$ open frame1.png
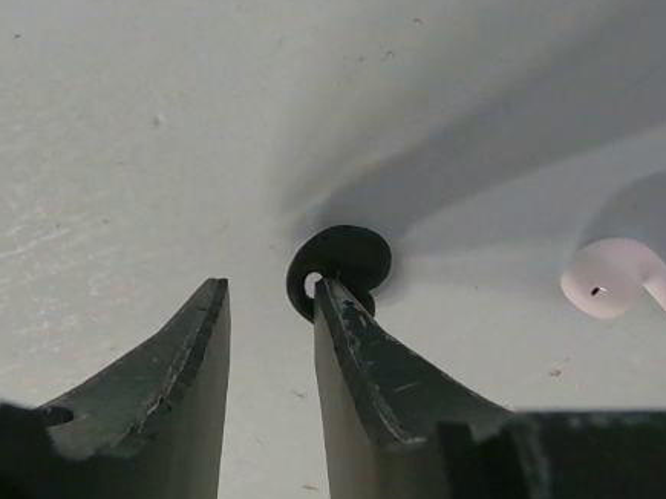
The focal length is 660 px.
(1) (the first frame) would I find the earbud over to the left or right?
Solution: right
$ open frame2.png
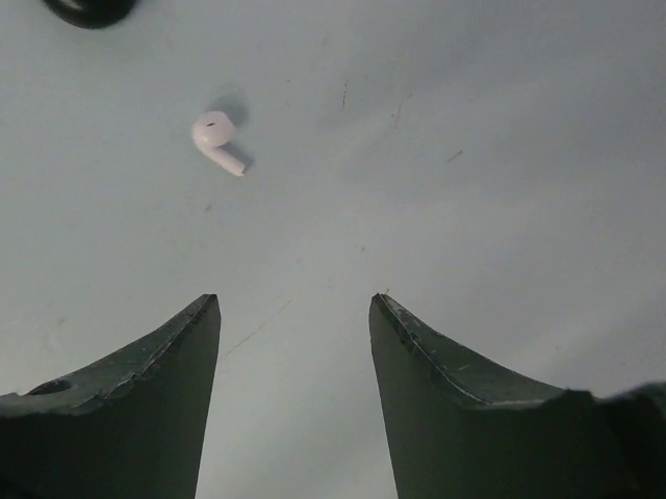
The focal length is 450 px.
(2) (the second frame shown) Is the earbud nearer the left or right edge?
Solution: left
